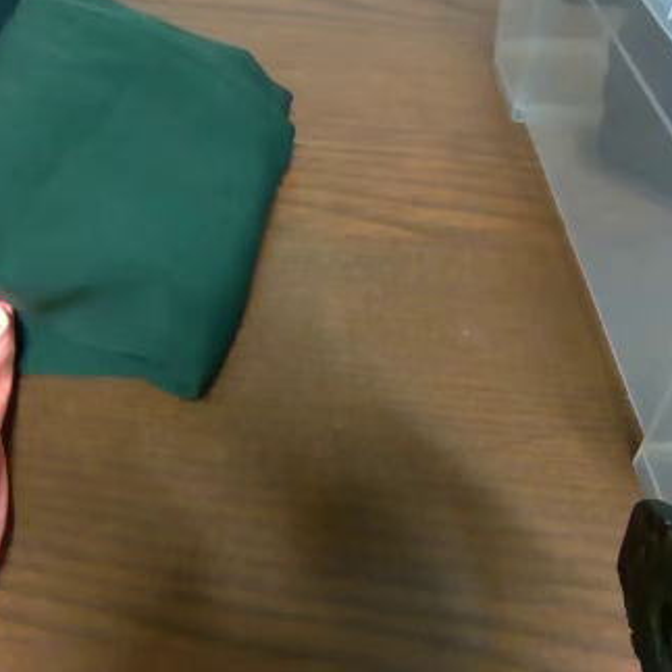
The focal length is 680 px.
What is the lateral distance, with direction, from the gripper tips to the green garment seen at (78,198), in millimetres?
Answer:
72 mm to the left, more or less.
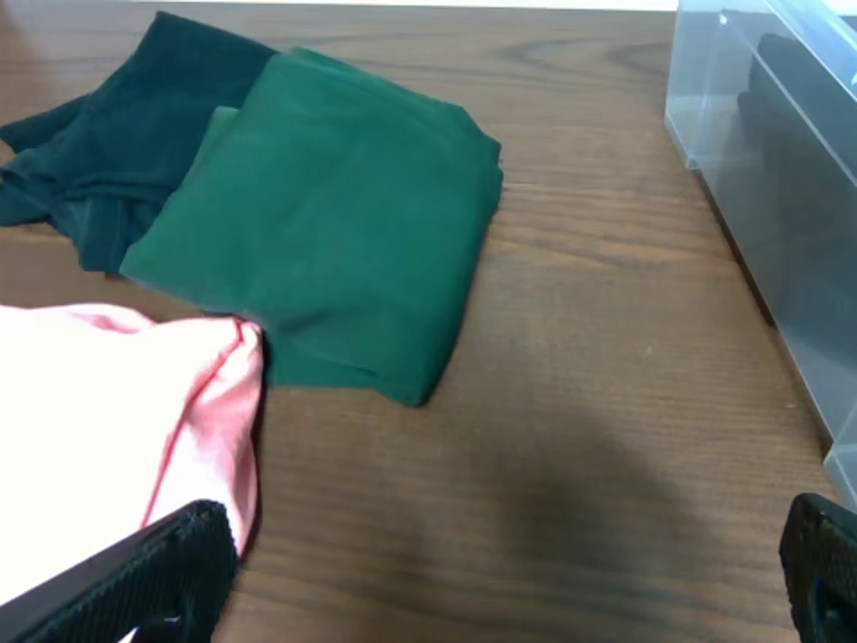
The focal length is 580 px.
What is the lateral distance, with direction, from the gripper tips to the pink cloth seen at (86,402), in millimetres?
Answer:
142 mm to the left, more or less.
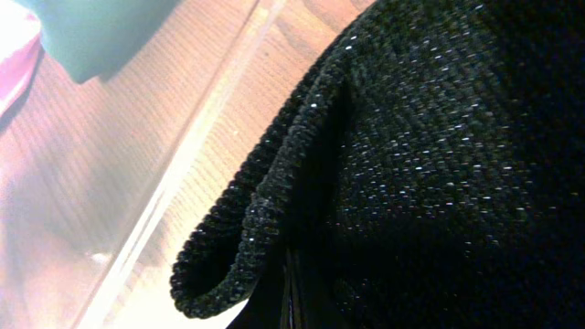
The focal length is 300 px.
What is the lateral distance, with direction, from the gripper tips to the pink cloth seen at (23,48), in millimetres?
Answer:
193 mm to the left, more or less.
